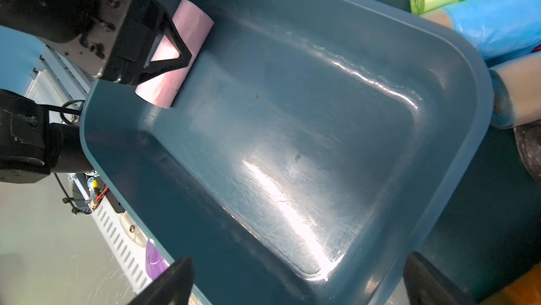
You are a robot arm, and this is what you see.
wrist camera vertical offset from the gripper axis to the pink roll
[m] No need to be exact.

up by 0.03

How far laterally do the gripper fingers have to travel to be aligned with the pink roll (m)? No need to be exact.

left by 0.17

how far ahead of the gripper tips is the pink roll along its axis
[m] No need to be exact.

0.21

